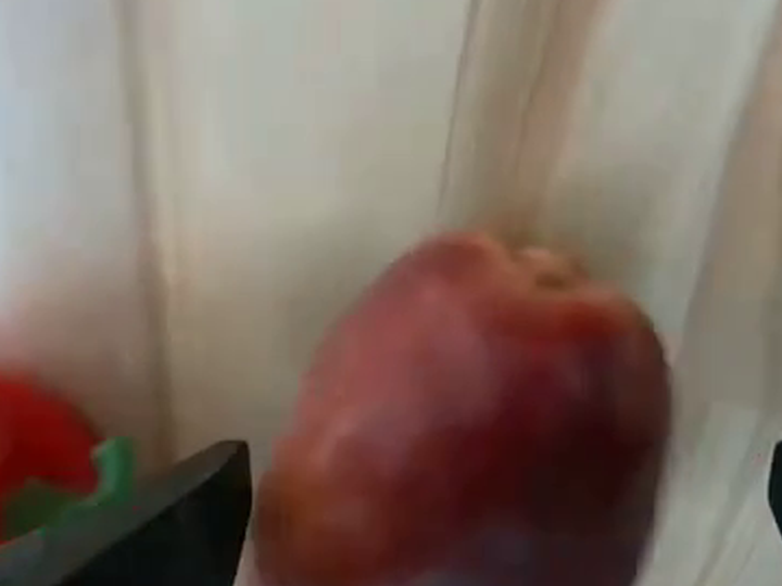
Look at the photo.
Prompt: What distance is the dark red apple at (457, 491) from the robot's fingertips?
Response: approx. 1.3 cm

